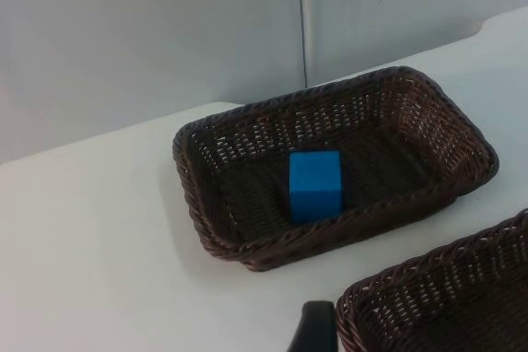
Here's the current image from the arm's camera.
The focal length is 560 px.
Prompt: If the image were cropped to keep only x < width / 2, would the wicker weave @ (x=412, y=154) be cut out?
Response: Yes

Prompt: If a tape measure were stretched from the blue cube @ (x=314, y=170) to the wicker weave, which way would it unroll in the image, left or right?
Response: Right

